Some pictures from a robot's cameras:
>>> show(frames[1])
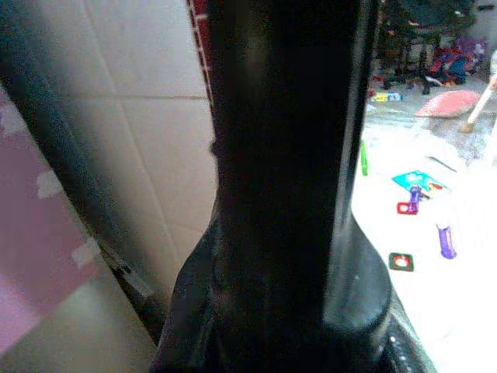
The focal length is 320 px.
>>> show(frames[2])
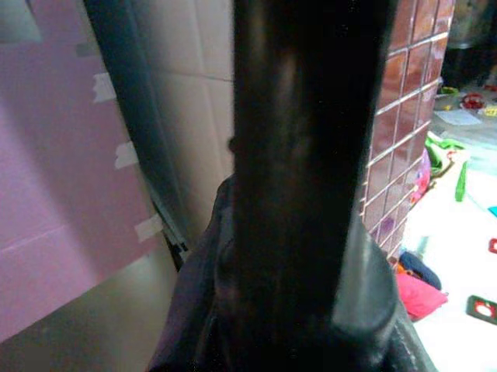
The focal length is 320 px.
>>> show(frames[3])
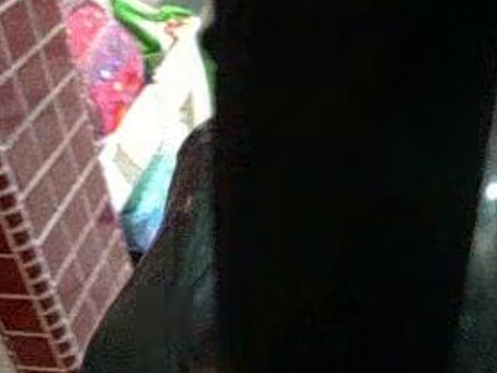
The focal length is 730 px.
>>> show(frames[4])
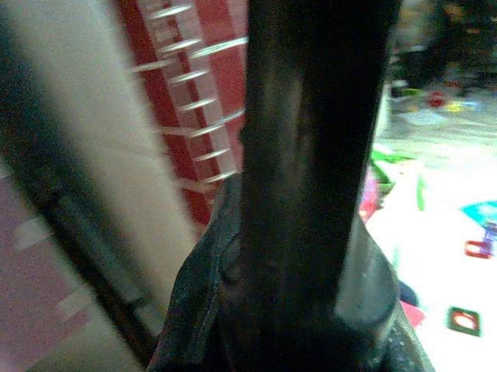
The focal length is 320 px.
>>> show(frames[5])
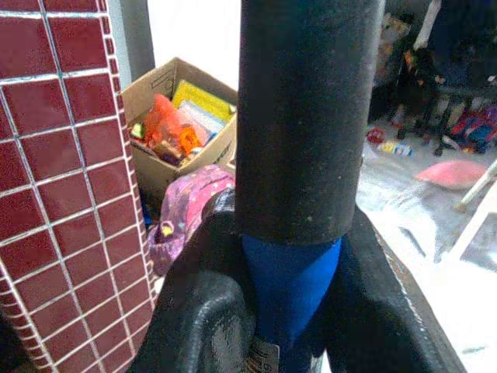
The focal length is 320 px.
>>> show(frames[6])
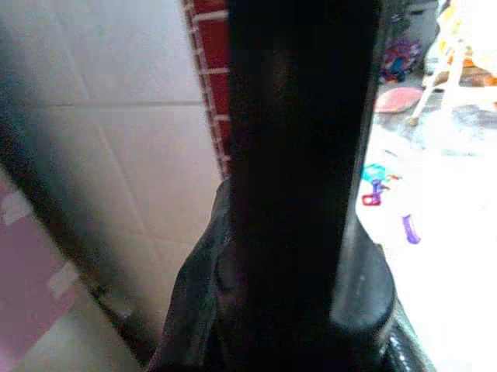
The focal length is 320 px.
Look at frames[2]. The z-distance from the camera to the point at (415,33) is 11 inches.
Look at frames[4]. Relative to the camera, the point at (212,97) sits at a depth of 9 inches.
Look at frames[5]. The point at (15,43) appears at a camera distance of 10 inches.
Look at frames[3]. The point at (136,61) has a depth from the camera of 41 inches.
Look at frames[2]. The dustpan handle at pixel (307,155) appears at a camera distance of 2 inches.
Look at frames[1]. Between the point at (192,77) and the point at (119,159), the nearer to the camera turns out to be the point at (192,77).
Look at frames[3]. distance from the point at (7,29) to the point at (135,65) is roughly 17 inches
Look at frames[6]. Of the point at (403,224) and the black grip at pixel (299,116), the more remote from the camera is the point at (403,224).
